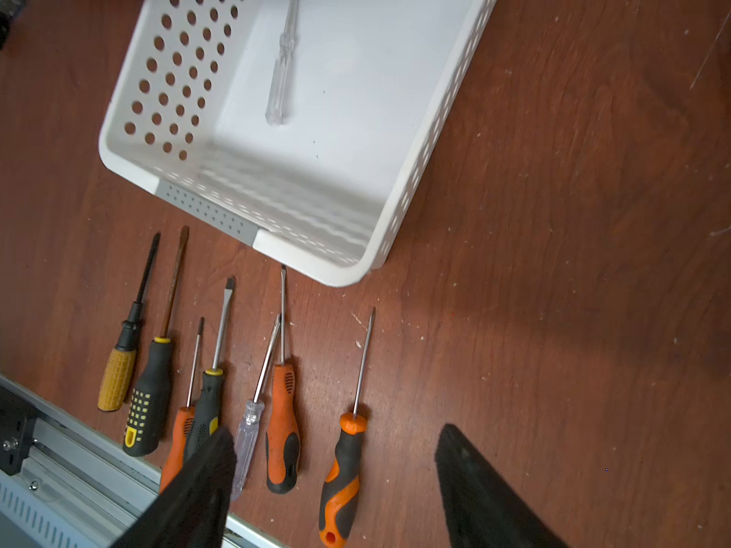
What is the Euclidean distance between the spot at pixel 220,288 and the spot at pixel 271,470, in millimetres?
141 millimetres or so.

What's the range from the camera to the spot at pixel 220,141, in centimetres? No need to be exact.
That's 26 centimetres.

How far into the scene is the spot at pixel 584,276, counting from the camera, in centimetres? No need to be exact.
The depth is 20 centimetres.

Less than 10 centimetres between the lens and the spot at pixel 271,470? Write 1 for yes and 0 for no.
0

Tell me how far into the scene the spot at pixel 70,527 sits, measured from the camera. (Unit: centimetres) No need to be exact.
I'd estimate 29 centimetres.

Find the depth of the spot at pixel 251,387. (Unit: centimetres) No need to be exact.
Maybe 25 centimetres.

